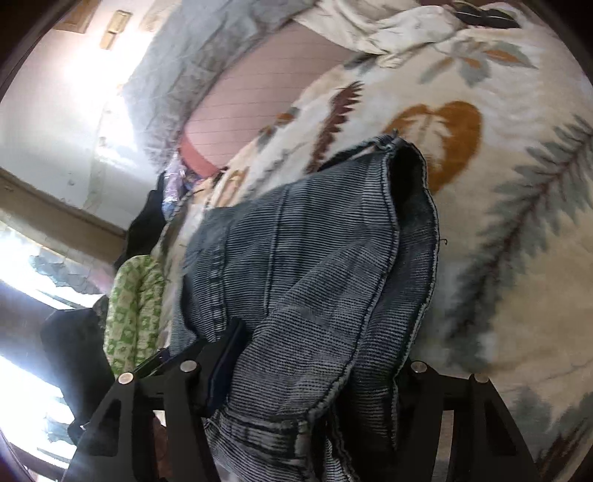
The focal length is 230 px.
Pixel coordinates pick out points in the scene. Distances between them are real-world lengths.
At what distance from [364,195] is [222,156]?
0.54m

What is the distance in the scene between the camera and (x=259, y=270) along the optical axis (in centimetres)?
12.1

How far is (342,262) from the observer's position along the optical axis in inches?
4.08

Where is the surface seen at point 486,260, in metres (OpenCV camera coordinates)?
(0.111, 0.000, 0.102)

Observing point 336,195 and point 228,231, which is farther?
point 228,231

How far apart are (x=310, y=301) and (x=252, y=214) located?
0.207 feet

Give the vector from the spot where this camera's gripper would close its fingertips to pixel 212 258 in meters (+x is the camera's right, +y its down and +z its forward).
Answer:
(-0.056, -0.038, 0.006)

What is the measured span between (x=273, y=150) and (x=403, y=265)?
1.155 ft

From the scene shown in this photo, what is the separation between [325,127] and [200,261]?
0.25 meters

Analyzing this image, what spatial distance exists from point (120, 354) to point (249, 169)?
0.56 metres

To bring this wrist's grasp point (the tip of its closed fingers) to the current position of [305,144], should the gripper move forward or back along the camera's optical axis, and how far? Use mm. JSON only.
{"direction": "forward", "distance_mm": 168}

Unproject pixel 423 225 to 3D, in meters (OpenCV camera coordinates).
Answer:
(0.058, -0.016, 0.094)

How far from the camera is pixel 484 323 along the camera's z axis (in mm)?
91

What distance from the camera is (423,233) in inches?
3.71

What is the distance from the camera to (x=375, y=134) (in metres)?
0.20

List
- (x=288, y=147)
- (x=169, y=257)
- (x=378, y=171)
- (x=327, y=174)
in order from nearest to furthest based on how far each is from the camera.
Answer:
(x=378, y=171)
(x=327, y=174)
(x=288, y=147)
(x=169, y=257)

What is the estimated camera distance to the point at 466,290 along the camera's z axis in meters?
0.11

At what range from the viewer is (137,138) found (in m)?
0.47

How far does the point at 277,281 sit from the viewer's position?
0.12 metres

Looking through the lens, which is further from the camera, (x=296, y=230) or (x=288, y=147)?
(x=288, y=147)

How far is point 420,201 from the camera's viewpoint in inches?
3.79

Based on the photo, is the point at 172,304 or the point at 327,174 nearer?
the point at 327,174

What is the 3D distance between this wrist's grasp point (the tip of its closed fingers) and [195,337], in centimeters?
7.4

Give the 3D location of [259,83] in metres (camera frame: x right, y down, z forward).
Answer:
(-0.085, -0.377, 0.370)

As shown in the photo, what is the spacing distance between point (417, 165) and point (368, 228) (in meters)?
0.04

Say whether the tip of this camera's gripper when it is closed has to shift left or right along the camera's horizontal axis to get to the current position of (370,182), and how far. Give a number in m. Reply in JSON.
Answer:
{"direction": "right", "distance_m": 0.031}

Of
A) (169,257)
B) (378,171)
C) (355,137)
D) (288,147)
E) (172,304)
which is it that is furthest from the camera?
(169,257)
